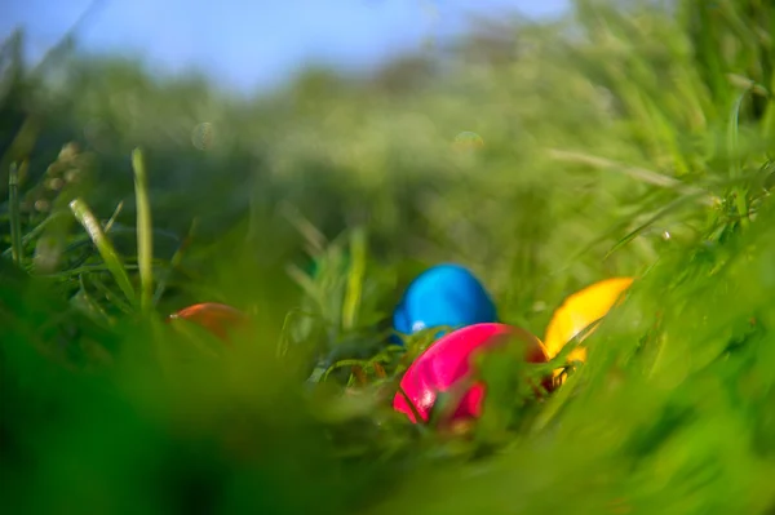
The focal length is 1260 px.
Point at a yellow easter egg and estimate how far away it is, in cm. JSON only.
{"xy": [583, 314], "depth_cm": 53.9}
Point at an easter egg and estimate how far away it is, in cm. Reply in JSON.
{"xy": [457, 368], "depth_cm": 45.3}
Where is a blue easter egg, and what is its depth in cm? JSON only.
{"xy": [443, 301], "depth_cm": 61.7}
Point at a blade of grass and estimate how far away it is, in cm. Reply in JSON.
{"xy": [633, 173], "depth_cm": 54.6}
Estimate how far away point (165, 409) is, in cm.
33.3
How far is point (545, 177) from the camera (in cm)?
79.0
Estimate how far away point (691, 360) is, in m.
0.387
